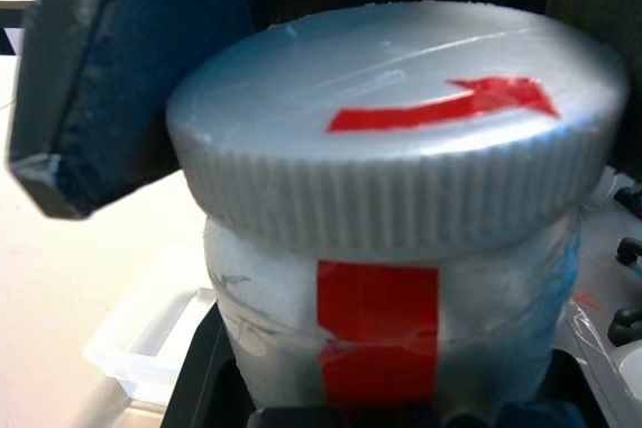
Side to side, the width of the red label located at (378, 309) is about 0.014 metres.
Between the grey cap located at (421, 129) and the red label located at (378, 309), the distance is 0.023 metres.
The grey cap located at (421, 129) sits 0.048 metres from the camera.
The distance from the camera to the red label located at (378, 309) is 0.058 metres.
